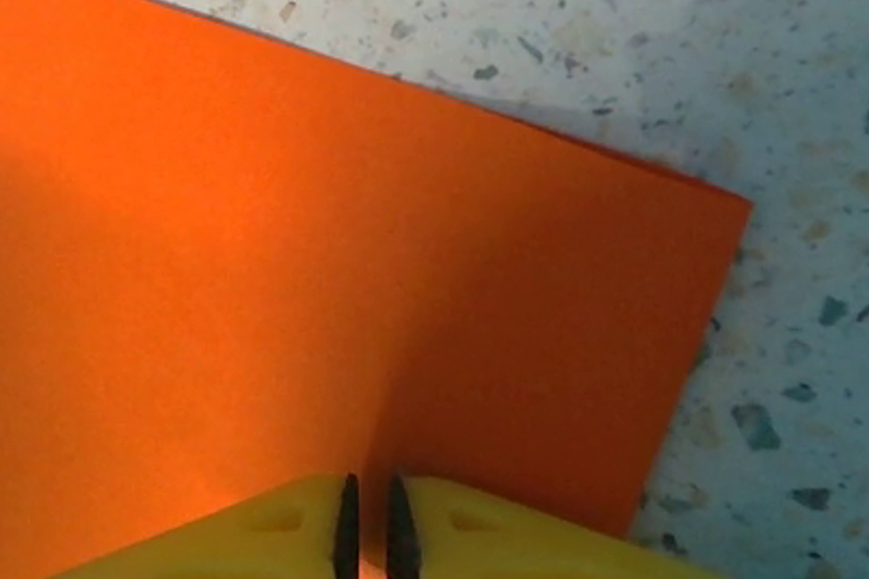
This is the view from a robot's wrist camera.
Measured from the camera, the orange sheet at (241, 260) is 9.8 cm away.
In the camera picture, the vertical way to aim at the orange sheet is up.
Seen from the wrist camera, the orange sheet is offset from the fingertips by 1.5 cm left.
